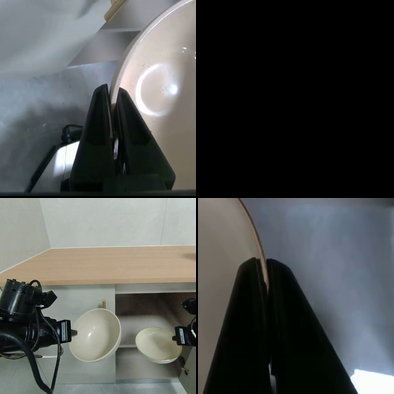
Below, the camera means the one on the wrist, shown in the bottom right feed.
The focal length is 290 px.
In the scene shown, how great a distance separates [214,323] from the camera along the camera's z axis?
157 mm

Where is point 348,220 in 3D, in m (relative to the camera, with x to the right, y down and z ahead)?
(0.117, -0.173, 0.676)

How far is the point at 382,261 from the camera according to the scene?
0.690 metres

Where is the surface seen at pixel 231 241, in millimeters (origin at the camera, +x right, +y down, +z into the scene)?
(-34, -29, 148)

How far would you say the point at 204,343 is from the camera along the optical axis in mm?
157

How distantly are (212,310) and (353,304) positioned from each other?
58.6 centimetres

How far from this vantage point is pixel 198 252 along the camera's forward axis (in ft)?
0.505

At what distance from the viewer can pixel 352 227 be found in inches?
26.90

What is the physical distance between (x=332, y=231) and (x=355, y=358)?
1.008ft

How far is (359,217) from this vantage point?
66.8 centimetres

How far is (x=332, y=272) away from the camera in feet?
2.321

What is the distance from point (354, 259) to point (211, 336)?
0.579 metres

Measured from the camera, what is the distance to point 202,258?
0.506 feet

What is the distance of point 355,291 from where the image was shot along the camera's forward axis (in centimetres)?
70.8

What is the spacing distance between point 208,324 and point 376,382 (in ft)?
2.179

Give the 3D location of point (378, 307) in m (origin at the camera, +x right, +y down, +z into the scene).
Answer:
(0.185, 0.024, 0.710)

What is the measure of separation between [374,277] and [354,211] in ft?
0.516
